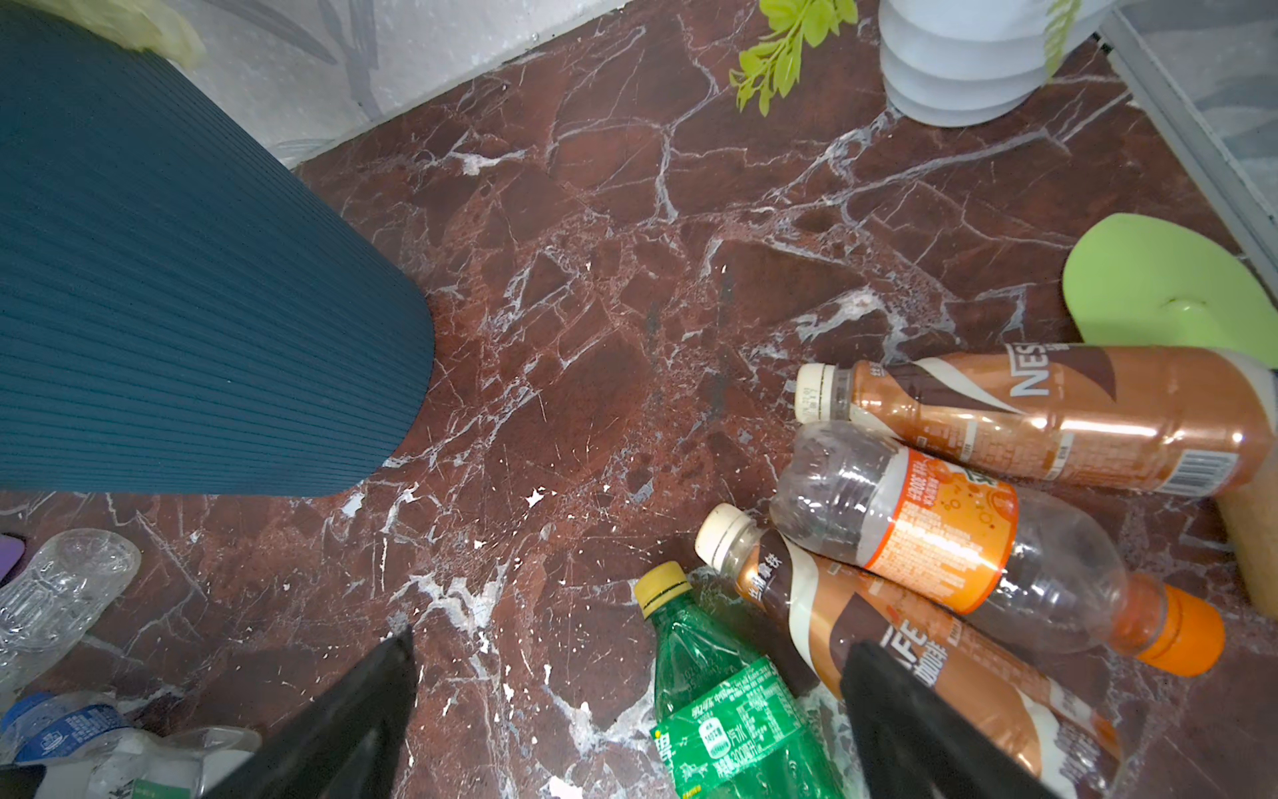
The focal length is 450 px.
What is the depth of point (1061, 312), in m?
0.243
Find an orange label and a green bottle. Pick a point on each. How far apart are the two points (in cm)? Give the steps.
Orange label: pixel (942, 553), depth ~ 18.4 cm
Green bottle: pixel (739, 747), depth ~ 20.3 cm
Gap across the image ~ 11.8 cm
Depth gap = 20.3 - 18.4 = 1.9 cm
Total distance = sqrt(gap across the image**2 + depth gap**2) = sqrt(11.8**2 + 1.9**2) = 12.0 cm
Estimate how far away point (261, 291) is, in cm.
23.2
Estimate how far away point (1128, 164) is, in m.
0.252
